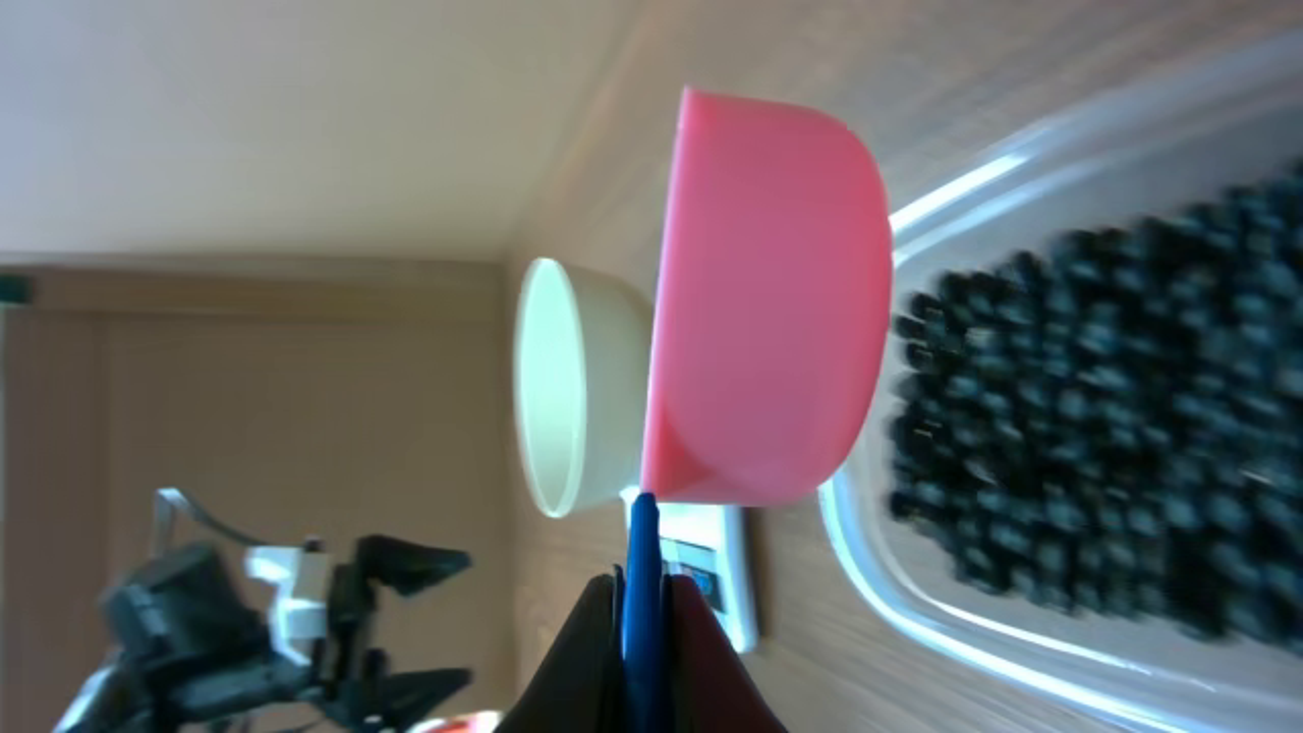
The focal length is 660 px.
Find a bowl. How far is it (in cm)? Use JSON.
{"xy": [560, 387], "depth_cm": 50.5}
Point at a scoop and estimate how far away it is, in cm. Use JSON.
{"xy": [764, 306], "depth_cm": 10.3}
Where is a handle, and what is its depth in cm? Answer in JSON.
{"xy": [642, 593], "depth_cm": 7.7}
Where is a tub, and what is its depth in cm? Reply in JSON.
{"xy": [978, 613], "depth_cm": 17.7}
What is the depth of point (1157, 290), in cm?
14.9
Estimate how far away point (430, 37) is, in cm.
55.9
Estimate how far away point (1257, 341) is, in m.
0.131
